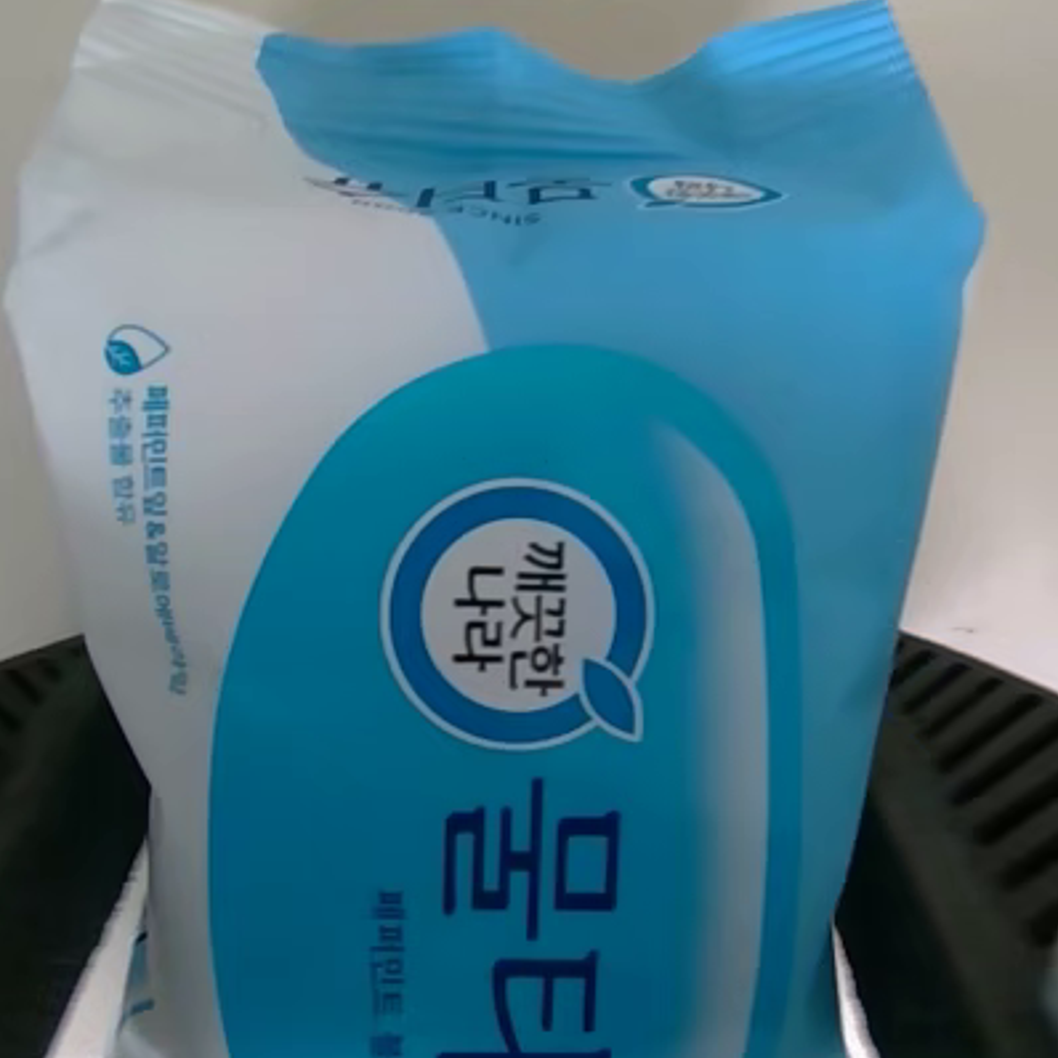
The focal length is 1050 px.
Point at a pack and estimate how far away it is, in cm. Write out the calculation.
Location: (490, 386)
Endpoints: (81, 604), (897, 616)
Size in pixels = sqrt((897 - 81)**2 + (616 - 604)**2) = 816 px
Actual size ~ 6.0 cm
Depth = focal length * actual size / size in pixels = 1050 * 6.0 / 816 = 7.7 cm
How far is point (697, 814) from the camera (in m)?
0.076
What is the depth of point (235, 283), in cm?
7.2
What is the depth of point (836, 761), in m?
0.079
